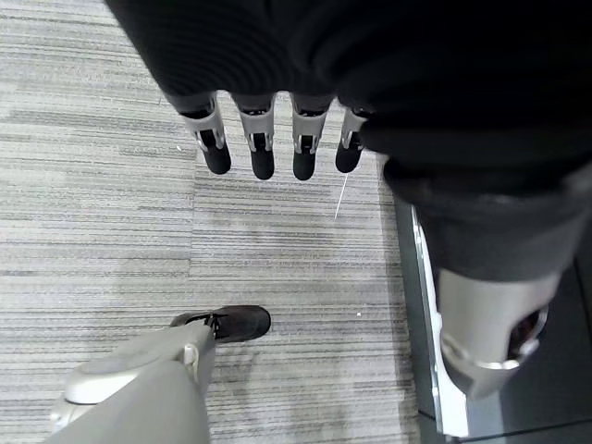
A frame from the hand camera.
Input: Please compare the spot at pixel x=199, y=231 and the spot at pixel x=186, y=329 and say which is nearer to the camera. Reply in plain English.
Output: Weighing the spot at pixel x=199, y=231 against the spot at pixel x=186, y=329 for camera distance, the nearer is the spot at pixel x=186, y=329.
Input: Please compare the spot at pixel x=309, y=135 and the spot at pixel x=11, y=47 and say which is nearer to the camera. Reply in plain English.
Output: Weighing the spot at pixel x=309, y=135 against the spot at pixel x=11, y=47 for camera distance, the nearer is the spot at pixel x=309, y=135.
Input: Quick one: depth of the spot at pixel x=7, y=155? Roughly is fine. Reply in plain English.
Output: The depth of the spot at pixel x=7, y=155 is 58 cm.
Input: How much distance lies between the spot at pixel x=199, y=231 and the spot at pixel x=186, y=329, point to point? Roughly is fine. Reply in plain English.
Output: A straight line from the spot at pixel x=199, y=231 to the spot at pixel x=186, y=329 would be 25 cm long.
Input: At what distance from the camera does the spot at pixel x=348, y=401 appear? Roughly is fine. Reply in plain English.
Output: The spot at pixel x=348, y=401 sits 58 cm from the camera.
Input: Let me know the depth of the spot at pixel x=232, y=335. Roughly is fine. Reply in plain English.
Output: Relative to the camera, the spot at pixel x=232, y=335 sits at a depth of 55 cm.
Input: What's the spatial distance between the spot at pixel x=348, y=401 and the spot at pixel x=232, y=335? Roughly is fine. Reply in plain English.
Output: distance from the spot at pixel x=348, y=401 to the spot at pixel x=232, y=335 is roughly 27 cm
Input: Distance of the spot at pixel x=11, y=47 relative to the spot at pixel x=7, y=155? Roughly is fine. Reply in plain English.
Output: The spot at pixel x=7, y=155 and the spot at pixel x=11, y=47 sit about 27 cm from each other.
